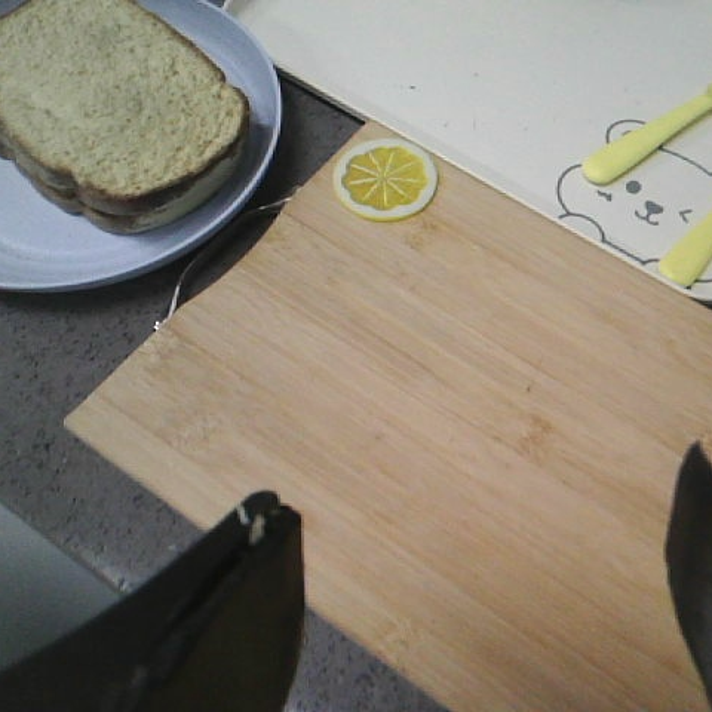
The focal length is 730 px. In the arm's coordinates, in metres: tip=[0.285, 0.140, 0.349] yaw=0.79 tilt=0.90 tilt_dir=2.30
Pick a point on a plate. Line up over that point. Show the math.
Plate: at (49, 251)
Going straight down, the gripper lands at: (451, 686)
Offset right in the image ≈ -0.217 m
Offset up in the image ≈ 0.217 m
Image right, in the arm's axes = (cos(yaw), sin(yaw)) = (cos(0.79), sin(0.79)) = (0.704, 0.710)
Image up, in the arm's axes = (-sin(yaw), cos(yaw)) = (-0.710, 0.704)
Move = offset right × image right + offset up × image up = -0.217 × (0.704, 0.710) + 0.217 × (-0.710, 0.704) = (-0.307, -0.001) m
Target = tip + move = (0.285, 0.140) + (-0.307, -0.001) = (-0.022, 0.139) m
Distance to move = √((-0.307)² + (-0.001)²) = 0.307 m
Lined up already (within 0.02 m)? 0.307 ≥ 0.02, so no
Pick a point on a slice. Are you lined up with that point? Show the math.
Slice: at (386, 177)
Going straight down, the gripper lands at: (451, 686)
Offset right in the image ≈ -0.036 m
Offset up in the image ≈ 0.261 m
Image right, in the arm's axes = (cos(yaw), sin(yaw)) = (cos(0.79), sin(0.79)) = (0.704, 0.710)
Image up, in the arm's axes = (-sin(yaw), cos(yaw)) = (-0.710, 0.704)
Move = offset right × image right + offset up × image up = -0.036 × (0.704, 0.710) + 0.261 × (-0.710, 0.704) = (-0.211, 0.158) m
Target = tip + move = (0.285, 0.140) + (-0.211, 0.158) = (0.074, 0.298) m
Distance to move = √((-0.211)² + 0.158²) = 0.264 m
Lined up (within 0.02 m)? 0.264 ≥ 0.02, so no
